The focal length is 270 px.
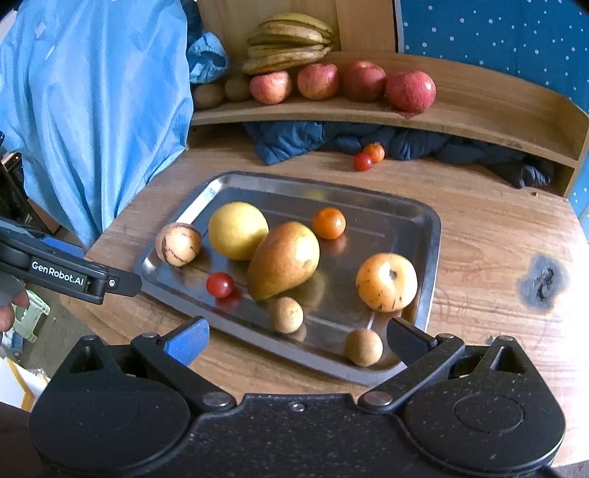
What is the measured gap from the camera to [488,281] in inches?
8.45

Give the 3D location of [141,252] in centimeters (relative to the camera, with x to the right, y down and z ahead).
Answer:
(-20.0, -0.1, 31.2)

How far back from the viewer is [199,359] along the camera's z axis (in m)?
0.214

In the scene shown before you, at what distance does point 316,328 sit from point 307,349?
2.1 cm

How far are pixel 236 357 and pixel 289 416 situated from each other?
176 mm

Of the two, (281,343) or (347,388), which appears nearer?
(347,388)

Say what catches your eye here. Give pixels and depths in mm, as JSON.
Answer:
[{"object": "yellow round fruit", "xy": [237, 229], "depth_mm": 244}, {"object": "steel tray", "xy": [433, 235], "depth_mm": 244}, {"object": "striped pale fruit", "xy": [177, 243], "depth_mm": 261}, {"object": "dark blue jacket", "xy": [294, 141], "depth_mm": 378}, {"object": "curved wooden shelf", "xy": [478, 110], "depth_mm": 307}, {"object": "cherry tomato", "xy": [219, 284], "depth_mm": 241}]

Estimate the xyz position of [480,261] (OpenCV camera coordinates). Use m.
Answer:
(0.181, 0.009, 0.230)

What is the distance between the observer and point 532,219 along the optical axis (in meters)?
0.248

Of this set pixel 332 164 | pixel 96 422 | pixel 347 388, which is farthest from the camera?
pixel 332 164

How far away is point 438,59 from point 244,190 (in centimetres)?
35.7

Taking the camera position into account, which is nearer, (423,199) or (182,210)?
(423,199)

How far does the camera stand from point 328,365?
18.6cm

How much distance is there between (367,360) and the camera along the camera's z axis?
0.179 metres

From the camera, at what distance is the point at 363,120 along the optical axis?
33.1cm

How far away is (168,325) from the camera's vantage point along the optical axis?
23.9cm

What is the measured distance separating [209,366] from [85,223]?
0.384 m

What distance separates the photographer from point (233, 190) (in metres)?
0.359
